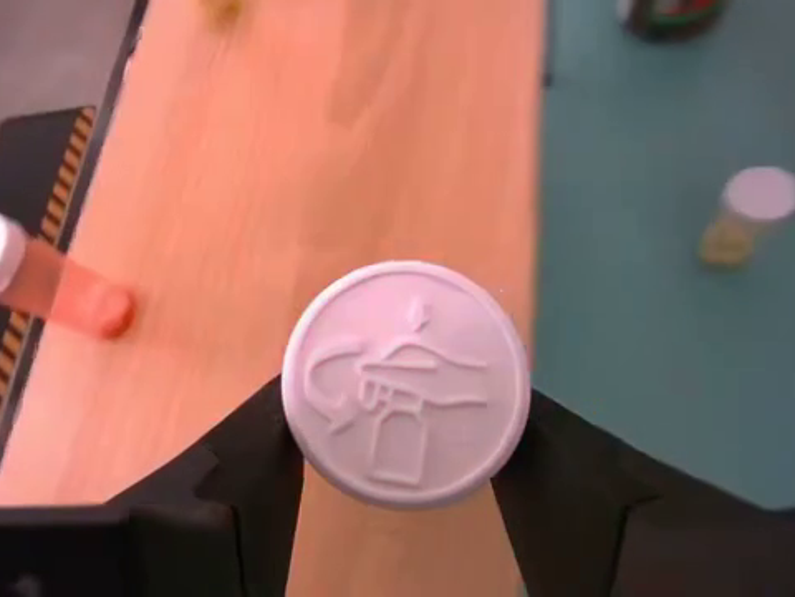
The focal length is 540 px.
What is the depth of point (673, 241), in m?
0.29
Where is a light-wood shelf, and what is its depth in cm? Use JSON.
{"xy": [308, 150], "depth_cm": 21.1}
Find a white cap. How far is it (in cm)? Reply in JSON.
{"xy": [406, 403], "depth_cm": 8.1}
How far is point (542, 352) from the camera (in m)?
0.30
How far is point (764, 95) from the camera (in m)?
0.31
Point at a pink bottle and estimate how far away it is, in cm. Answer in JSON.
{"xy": [35, 286], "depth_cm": 17.1}
